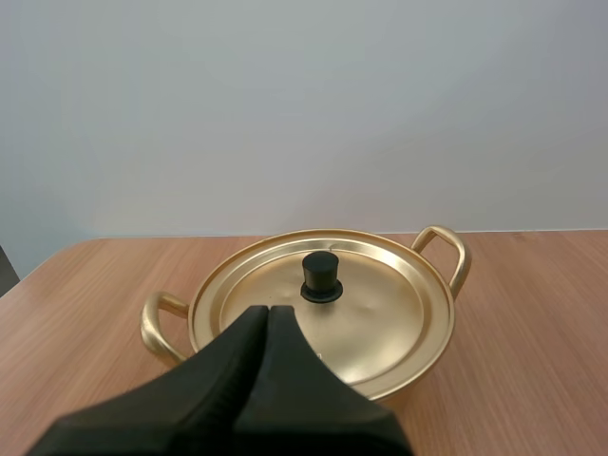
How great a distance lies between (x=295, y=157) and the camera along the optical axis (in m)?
0.399

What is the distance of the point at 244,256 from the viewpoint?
28.6 cm

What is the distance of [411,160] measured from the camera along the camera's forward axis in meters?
0.393

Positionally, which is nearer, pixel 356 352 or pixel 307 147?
pixel 356 352

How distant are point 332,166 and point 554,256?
251 millimetres

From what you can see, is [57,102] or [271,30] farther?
[57,102]

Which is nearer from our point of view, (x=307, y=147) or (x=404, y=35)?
(x=404, y=35)

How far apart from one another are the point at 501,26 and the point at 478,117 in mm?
81

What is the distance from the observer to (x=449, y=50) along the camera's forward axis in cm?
33.7

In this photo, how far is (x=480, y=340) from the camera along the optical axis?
0.950 feet

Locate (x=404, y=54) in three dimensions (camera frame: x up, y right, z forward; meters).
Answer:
(0.160, 0.087, 0.341)

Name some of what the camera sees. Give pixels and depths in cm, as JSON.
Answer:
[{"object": "pot", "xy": [463, 261], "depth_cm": 25.2}]

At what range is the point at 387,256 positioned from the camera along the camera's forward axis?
0.901 feet

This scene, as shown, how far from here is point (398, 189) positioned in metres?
0.410

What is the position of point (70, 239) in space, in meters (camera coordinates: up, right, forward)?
(-0.017, -0.311, 0.475)

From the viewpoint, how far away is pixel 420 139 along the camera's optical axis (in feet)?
1.249

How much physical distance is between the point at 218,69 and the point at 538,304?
14.40 inches

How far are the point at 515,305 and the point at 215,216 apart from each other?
32.9 centimetres
